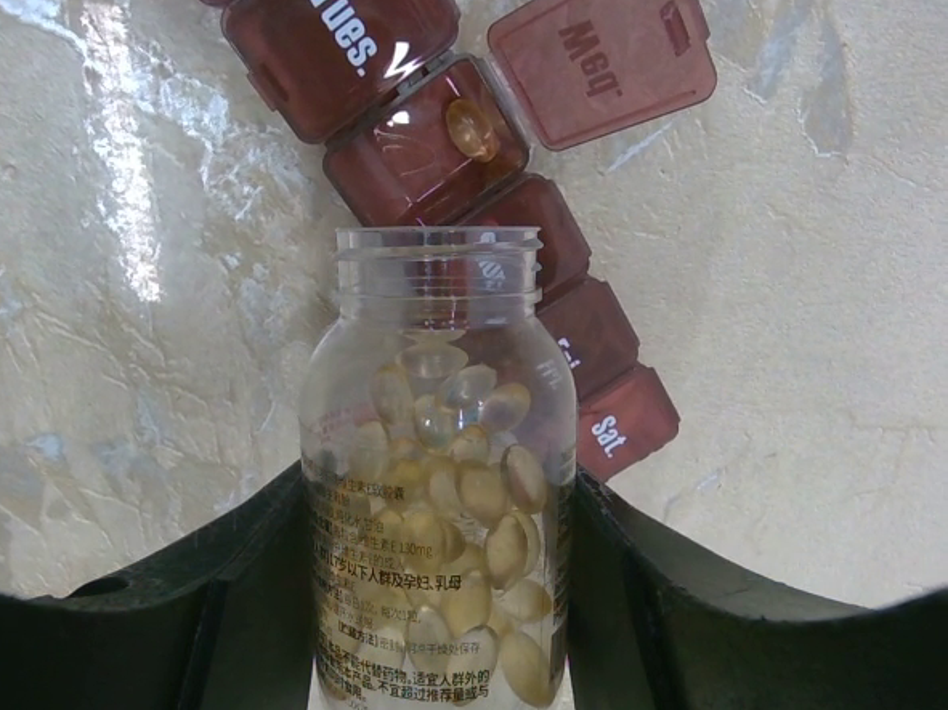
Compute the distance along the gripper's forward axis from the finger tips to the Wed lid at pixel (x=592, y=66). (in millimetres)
37mm.

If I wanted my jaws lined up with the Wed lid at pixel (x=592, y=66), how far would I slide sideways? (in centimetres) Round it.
Right by 3cm.

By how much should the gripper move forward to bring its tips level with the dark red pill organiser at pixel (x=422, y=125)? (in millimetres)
42mm.

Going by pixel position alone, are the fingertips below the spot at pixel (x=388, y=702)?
No.

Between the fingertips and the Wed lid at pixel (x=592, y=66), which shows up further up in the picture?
The Wed lid at pixel (x=592, y=66).

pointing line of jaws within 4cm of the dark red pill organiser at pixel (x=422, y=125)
No.

